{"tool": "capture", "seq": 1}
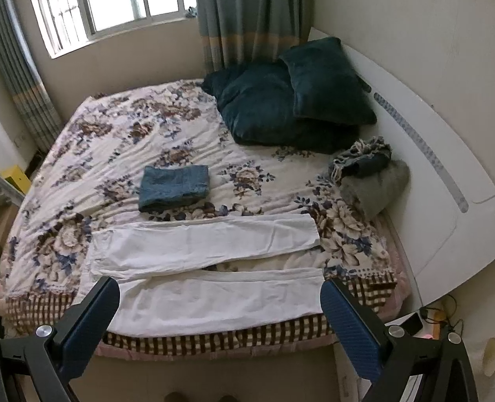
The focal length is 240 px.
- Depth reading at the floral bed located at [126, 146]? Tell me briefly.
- 1.14 meters, roughly.
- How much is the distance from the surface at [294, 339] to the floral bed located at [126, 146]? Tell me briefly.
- Close to 1.17 meters.
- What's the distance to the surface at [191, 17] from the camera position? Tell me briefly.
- Roughly 1.42 meters from the viewpoint.
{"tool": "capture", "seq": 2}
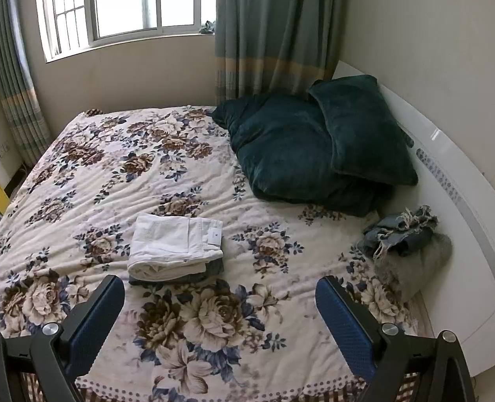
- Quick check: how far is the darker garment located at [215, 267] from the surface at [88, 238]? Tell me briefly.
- Roughly 0.47 meters.
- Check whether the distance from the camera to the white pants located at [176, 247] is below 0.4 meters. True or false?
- false
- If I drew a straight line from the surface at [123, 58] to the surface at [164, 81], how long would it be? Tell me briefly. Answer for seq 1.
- Around 0.42 meters.
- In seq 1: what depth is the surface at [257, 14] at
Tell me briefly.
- Roughly 1.41 meters.
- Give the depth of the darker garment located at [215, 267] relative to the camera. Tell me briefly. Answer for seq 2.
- It's roughly 0.67 meters from the lens.
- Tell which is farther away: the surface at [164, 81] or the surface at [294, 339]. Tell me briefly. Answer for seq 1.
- The surface at [164, 81] is the farther one.
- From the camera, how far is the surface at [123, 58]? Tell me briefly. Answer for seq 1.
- About 1.55 meters.
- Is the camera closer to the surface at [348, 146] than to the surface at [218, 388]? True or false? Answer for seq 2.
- false
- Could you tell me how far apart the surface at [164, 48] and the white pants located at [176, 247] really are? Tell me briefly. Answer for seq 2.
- Around 1.42 meters, point to point.
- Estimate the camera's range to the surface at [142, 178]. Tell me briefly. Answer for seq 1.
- Roughly 0.96 meters.
